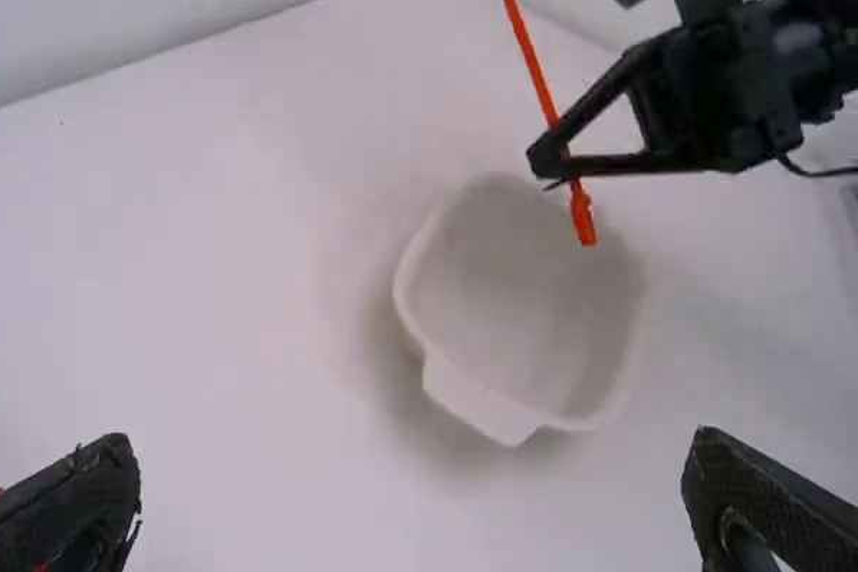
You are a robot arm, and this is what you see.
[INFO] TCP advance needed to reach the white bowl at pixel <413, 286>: 22.0cm
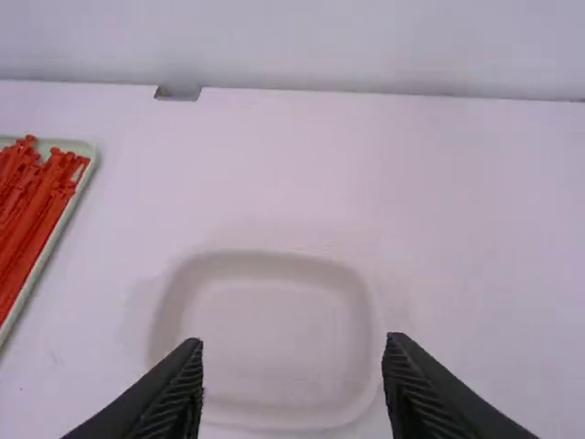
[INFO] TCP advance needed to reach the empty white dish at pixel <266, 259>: 22.0cm
